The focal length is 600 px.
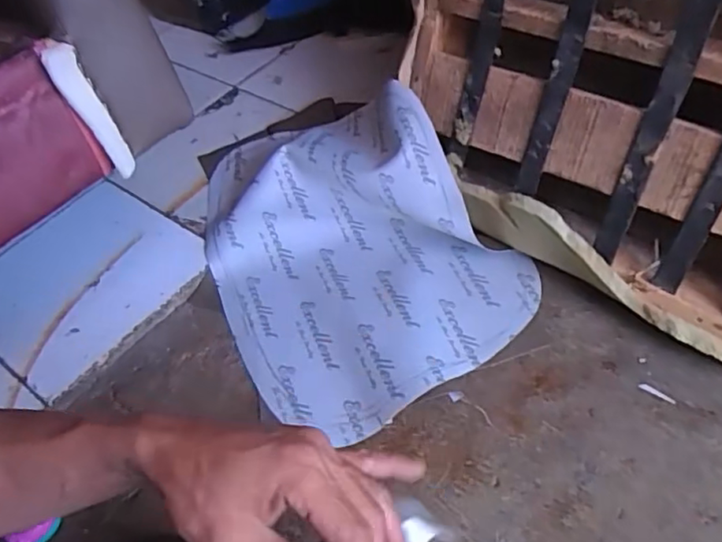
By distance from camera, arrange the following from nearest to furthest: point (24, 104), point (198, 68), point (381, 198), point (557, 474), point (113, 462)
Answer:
point (113, 462) → point (24, 104) → point (557, 474) → point (381, 198) → point (198, 68)

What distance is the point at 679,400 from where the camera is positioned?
639 mm

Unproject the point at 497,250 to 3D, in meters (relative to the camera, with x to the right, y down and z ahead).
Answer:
(0.179, -0.027, 0.787)

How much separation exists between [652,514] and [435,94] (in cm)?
54.1

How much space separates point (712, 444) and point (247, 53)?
0.989m

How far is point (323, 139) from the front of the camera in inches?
35.00

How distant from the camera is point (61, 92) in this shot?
53.3 centimetres

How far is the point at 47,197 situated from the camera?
21.92 inches

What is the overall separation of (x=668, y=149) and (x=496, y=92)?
212 mm

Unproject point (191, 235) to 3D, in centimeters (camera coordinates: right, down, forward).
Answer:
(-24.6, -5.2, 87.4)

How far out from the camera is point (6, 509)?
356mm

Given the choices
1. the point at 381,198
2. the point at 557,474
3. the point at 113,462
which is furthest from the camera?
the point at 381,198

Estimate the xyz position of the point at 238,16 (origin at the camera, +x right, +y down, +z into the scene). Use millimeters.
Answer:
(-240, -499, 1180)

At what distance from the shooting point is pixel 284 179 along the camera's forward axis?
862 mm

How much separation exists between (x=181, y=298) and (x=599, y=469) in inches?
21.73

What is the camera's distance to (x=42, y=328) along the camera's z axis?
812 mm

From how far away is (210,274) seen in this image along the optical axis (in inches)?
32.75

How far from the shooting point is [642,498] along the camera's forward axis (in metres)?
0.585

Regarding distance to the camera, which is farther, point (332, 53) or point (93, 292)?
point (332, 53)

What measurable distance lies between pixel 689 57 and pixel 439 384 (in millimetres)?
420

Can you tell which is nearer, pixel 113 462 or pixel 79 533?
pixel 113 462

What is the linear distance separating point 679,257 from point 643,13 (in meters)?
0.269

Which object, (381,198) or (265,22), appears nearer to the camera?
(381,198)
